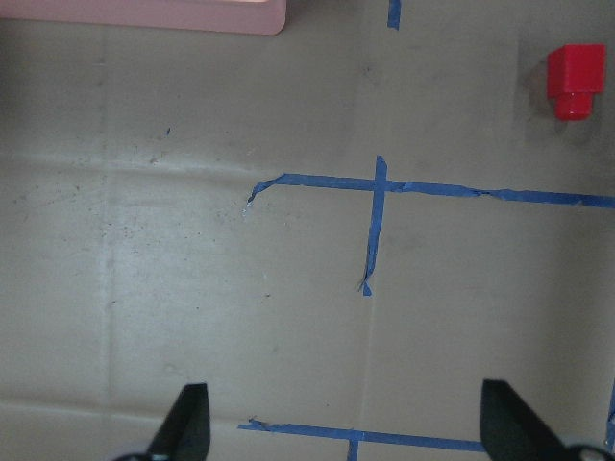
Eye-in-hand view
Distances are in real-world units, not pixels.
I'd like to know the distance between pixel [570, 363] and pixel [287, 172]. ~31.7 centimetres
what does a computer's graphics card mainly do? it handles the calculations needed to draw images and video on the screen.
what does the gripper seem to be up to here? it looks like it's getting ready to pick up a small block, maybe to put it in the pink container.
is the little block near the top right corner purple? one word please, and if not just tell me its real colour red
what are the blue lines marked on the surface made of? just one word tape
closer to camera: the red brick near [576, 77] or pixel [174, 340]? The red brick near [576, 77]
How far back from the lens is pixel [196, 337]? ~42.9 centimetres
